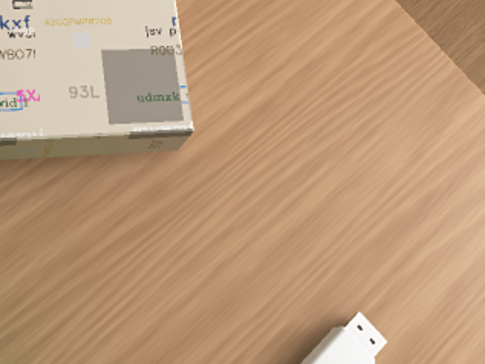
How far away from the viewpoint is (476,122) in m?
0.322

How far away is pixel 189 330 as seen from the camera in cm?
26.1

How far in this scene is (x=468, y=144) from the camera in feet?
1.045

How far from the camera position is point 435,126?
31.6 cm

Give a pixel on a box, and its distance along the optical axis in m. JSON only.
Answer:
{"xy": [40, 34], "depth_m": 0.245}

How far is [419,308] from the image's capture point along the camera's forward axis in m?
0.292

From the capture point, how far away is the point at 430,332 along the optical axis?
29.1 centimetres

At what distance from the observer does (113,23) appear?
255 millimetres
